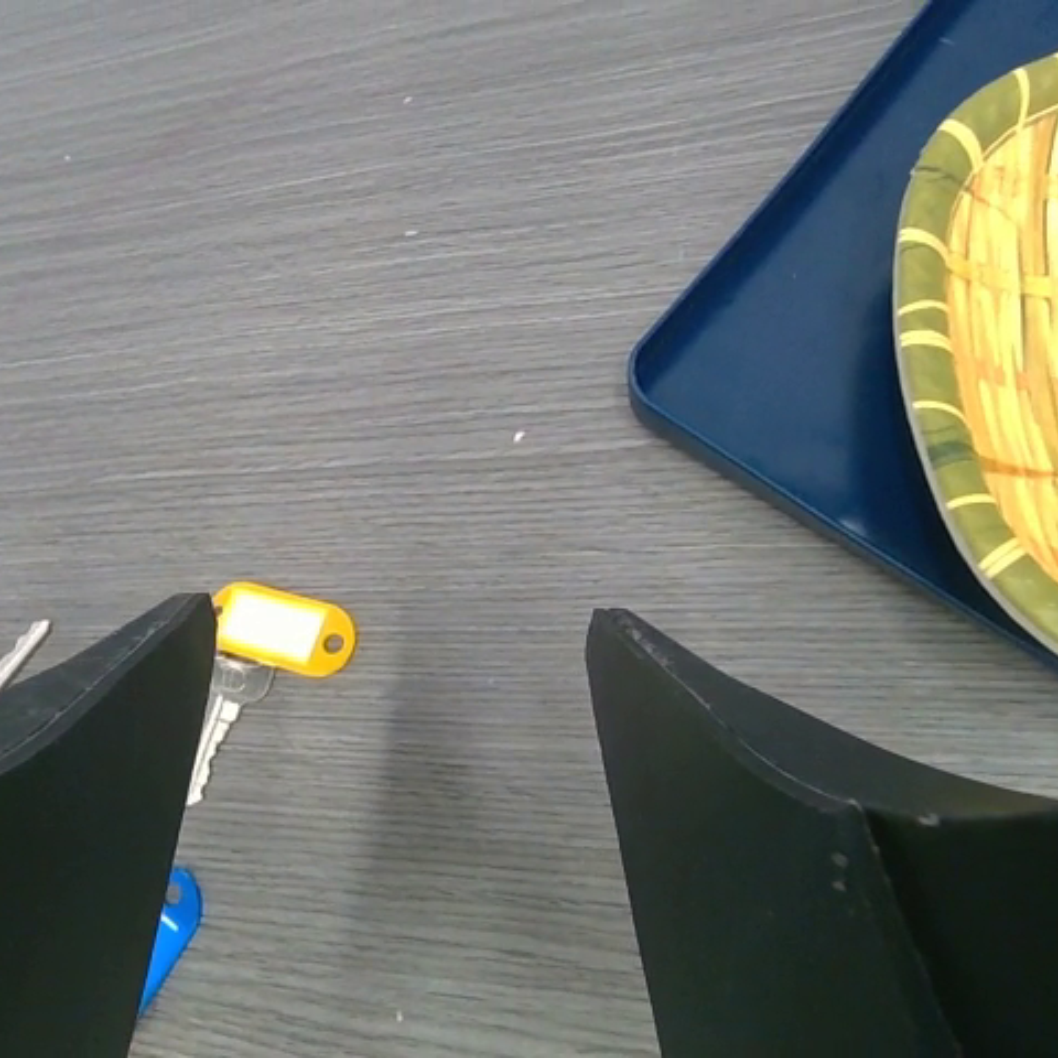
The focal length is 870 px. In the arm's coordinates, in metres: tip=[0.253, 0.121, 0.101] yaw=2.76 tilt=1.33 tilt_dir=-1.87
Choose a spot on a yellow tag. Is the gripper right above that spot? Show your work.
Yellow tag: pixel (267, 627)
Going straight down, the gripper lands at: (505, 731)
Offset right in the picture ≈ -0.067 m
Offset up in the picture ≈ 0.032 m
Picture right, in the arm's axes = (cos(yaw), sin(yaw)) = (cos(2.76), sin(2.76)) = (-0.928, 0.372)
Picture up, in the arm's axes = (-sin(yaw), cos(yaw)) = (-0.372, -0.928)
Move = offset right × picture right + offset up × picture up = -0.067 × (-0.928, 0.372) + 0.032 × (-0.372, -0.928) = (0.050, -0.055) m
Target = tip + move = (0.253, 0.121) + (0.050, -0.055) = (0.303, 0.066) m
Distance to move = √(0.050² + (-0.055)²) = 0.074 m
Lined up (within 0.02 m)? 0.074 ≥ 0.02, so no
